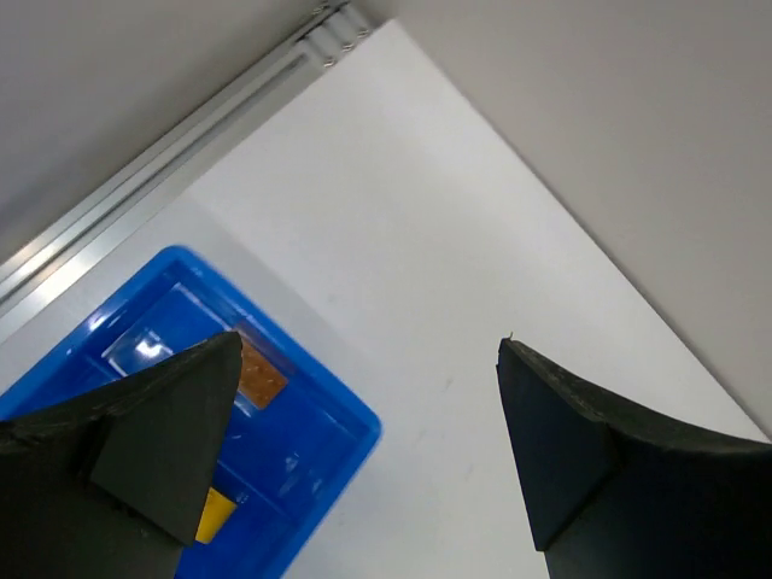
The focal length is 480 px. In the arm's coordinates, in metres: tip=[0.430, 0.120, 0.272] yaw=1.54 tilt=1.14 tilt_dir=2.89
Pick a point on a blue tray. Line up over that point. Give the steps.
Blue tray: at (291, 455)
Spot straight below the gripper: (242, 373)
Offset right in the image ≈ 0.043 m
Offset up in the image ≈ -0.066 m
Image right, in the arm's axes = (cos(yaw), sin(yaw)) = (cos(1.54), sin(1.54)) = (0.031, 1.000)
Image up, in the arm's axes = (-sin(yaw), cos(yaw)) = (-1.000, 0.031)
Move = offset right × image right + offset up × image up = 0.043 × (0.031, 1.000) + (-0.066) × (-1.000, 0.031) = (0.067, 0.041) m
Target = tip + move = (0.430, 0.120) + (0.067, 0.041) = (0.497, 0.161) m
Length of the move = √(0.067² + 0.041²) = 0.079 m
Lined up before moving (within 0.02 m)? 0.079 ≥ 0.02, so no
